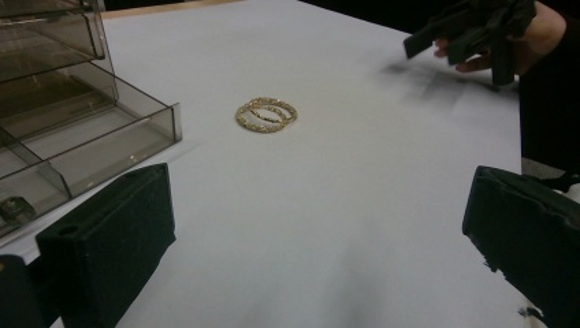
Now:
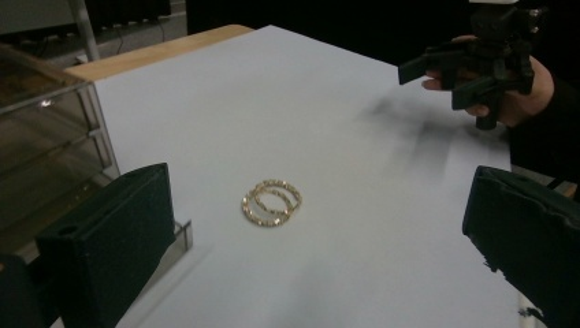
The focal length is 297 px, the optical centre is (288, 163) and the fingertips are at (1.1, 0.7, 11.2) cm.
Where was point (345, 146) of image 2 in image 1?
[346, 83]
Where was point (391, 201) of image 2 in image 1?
[392, 125]
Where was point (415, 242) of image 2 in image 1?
[415, 157]
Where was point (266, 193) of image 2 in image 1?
[262, 108]
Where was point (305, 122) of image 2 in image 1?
[306, 63]
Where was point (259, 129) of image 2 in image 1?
[259, 63]
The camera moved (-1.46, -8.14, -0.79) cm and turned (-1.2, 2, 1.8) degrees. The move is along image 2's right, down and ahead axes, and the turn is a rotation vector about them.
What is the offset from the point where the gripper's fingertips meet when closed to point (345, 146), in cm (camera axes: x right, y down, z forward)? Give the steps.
Same point in image 1: (346, 83)
Lens distortion: small
Without the rotation = (346, 83) rotated by (1.2, -2, -1.8) degrees = (333, 75)
Parallax in y = 75 - 146 = -71 px
Pixels from centre = 75 - 163 = -88 px
Depth = (focal length * move down - pixels from centre * move ahead) / parallax = (297 * (-8.14) - (-88) * (-0.79)) / (-71) = (-2417.58 - 69.52) / (-71) = -2487.1 / (-71) = 35.0 cm
Right of the camera = (x - centre x) * depth / focal length = (345 - 288) * 35.0 / 297 = 6.7 cm
Down from the camera = (y - centre y) * depth / focal length = (146 - 163) * 35.0 / 297 = -2.0 cm
From the fingertips = (right, down, depth) - fingertips = (6.7, -2.0, 35.0) - (1.1, 0.7, 11.2) = (5.6, -2.7, 23.8) cm
Between the fingers? no
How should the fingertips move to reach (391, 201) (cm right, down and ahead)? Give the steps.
Same point in image 1: (392, 125)
Lens distortion: small
Without the rotation = (392, 125) rotated by (1.2, -2, -1.8) degrees = (379, 116)
Parallax in y = 116 - 201 = -85 px
Pixels from centre = 116 - 163 = -47 px
Depth = (focal length * move down - pixels from centre * move ahead) / parallax = (297 * (-8.14) - (-47) * (-0.79)) / (-85) = (-2417.58 - 37.13) / (-85) = -2454.71 / (-85) = 28.9 cm
Right of the camera = (x - centre x) * depth / focal length = (391 - 288) * 28.9 / 297 = 10.0 cm
Down from the camera = (y - centre y) * depth / focal length = (201 - 163) * 28.9 / 297 = 3.7 cm
From the fingertips = (right, down, depth) - fingertips = (10.0, 3.7, 28.9) - (1.1, 0.7, 11.2) = (8.9, 3.0, 17.7) cm
Between the fingers? no
